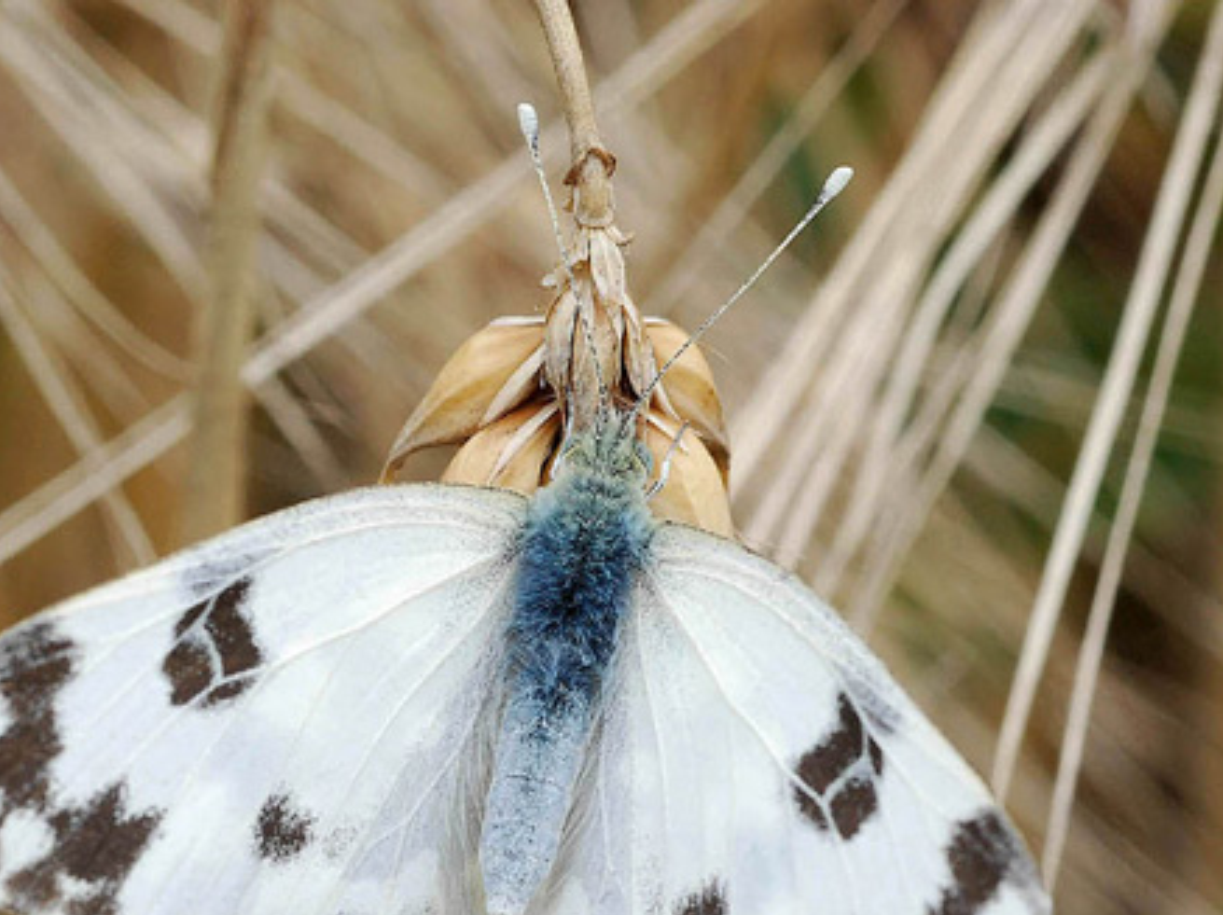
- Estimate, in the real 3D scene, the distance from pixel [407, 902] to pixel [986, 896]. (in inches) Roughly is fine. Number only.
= 1
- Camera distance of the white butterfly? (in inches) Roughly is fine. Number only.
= 5
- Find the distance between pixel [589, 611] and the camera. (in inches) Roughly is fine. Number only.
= 5
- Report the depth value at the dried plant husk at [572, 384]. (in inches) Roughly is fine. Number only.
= 4
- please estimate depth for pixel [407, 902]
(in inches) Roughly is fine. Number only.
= 5
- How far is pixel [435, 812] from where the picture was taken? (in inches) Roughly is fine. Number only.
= 5
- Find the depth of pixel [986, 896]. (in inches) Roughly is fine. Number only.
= 4
